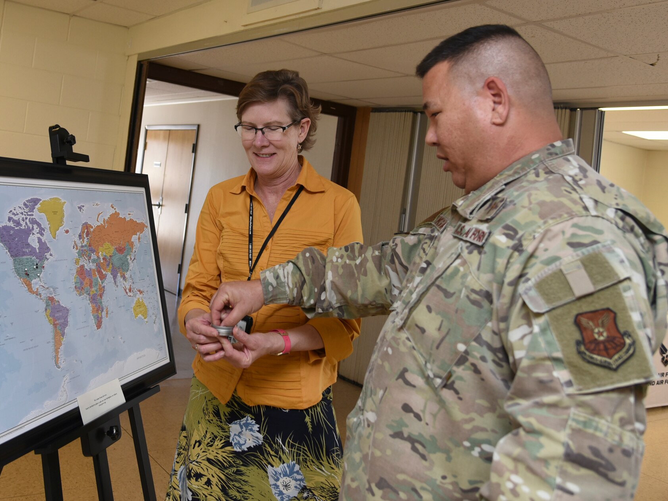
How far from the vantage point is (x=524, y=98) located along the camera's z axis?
0.89 metres

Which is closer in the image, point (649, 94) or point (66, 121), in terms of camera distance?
point (649, 94)

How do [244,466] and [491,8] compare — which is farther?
[491,8]

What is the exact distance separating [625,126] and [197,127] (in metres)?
5.07

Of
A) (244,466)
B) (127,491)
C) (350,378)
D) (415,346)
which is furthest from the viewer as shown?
(350,378)

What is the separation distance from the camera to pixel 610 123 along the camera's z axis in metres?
4.52

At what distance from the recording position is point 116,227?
1658mm

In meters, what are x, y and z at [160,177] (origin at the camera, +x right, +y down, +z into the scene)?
(-2.52, -1.06, 8.19)

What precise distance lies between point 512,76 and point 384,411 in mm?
559

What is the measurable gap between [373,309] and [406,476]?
1.43 ft

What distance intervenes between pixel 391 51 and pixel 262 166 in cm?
165

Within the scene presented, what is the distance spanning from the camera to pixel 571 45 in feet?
8.14

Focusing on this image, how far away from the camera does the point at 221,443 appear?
1.59 meters

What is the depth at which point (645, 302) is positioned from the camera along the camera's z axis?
0.70m

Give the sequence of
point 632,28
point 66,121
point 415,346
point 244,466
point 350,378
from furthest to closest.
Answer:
1. point 350,378
2. point 66,121
3. point 632,28
4. point 244,466
5. point 415,346

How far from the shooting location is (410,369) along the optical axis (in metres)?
0.90

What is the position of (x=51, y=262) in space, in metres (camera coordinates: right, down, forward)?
(-0.70, 0.03, 1.39)

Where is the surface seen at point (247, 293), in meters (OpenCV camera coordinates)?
(-0.20, 0.10, 1.30)

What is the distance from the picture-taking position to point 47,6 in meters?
3.76

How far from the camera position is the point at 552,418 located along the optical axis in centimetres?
69

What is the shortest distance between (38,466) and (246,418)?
77.6 inches

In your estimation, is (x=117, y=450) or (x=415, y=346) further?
(x=117, y=450)

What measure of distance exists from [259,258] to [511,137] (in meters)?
0.85
